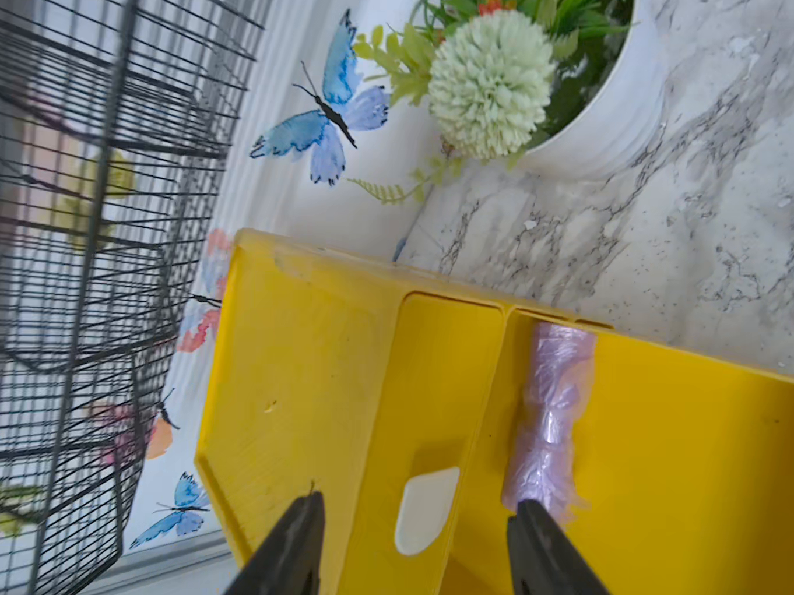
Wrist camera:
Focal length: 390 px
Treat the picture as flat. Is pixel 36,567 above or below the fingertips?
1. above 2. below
2.

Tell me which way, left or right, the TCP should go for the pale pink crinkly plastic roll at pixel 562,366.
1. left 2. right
2.

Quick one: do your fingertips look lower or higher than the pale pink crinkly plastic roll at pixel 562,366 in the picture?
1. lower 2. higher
1.

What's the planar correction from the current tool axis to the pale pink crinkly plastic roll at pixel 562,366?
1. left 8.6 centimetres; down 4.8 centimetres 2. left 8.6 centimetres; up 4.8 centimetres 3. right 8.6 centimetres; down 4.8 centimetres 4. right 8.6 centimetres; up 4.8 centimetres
3.

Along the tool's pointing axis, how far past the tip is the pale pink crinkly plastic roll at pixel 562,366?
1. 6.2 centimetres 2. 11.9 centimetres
2.

